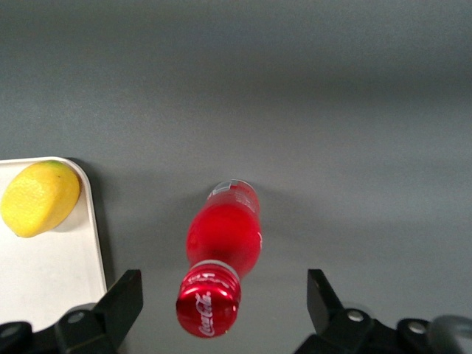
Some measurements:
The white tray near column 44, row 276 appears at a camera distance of 31.3cm.
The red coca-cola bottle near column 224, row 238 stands 17.7cm high.
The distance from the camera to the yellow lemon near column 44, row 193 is 24.7cm.
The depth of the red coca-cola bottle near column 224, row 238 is 16.5cm.
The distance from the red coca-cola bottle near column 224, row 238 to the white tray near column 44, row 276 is 26.6cm.
